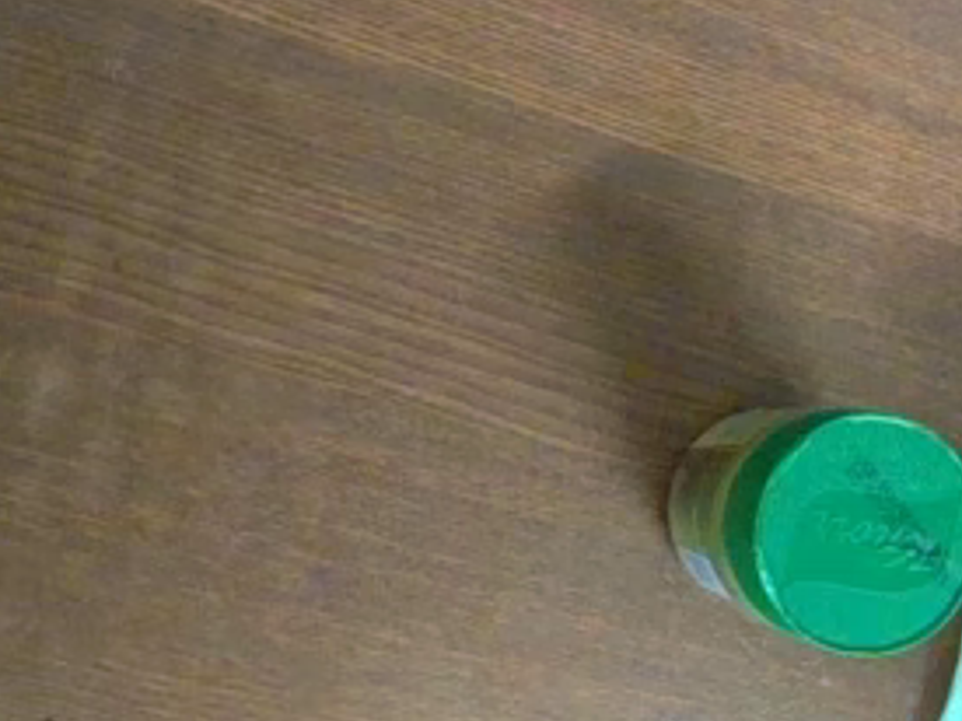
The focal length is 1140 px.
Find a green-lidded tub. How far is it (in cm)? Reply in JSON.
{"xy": [820, 495], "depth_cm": 29.9}
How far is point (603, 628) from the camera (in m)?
0.381
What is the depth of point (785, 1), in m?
0.385
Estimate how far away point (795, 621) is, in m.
0.305
